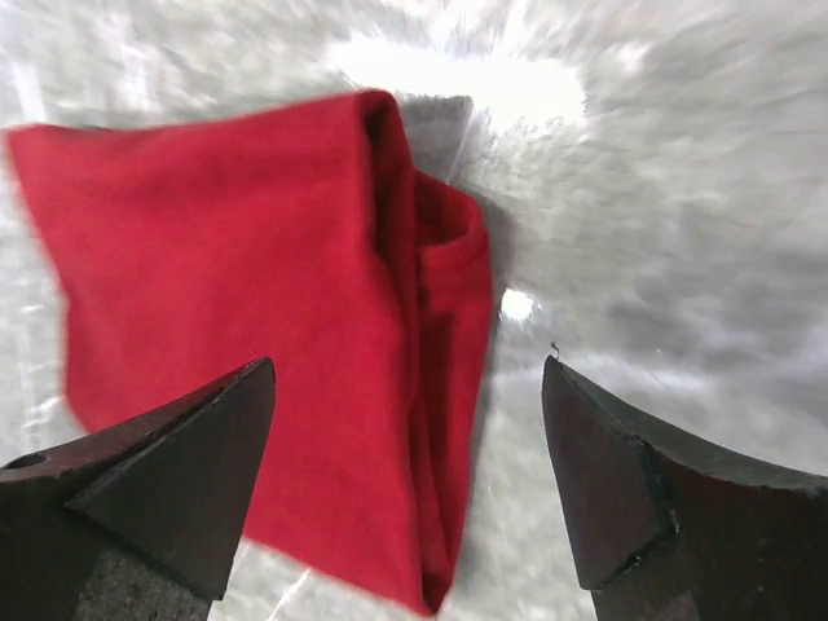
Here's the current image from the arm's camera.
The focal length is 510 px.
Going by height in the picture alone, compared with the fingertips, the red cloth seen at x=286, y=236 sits higher.
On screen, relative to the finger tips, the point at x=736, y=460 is lower.
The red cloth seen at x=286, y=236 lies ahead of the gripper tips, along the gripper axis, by 2 inches.
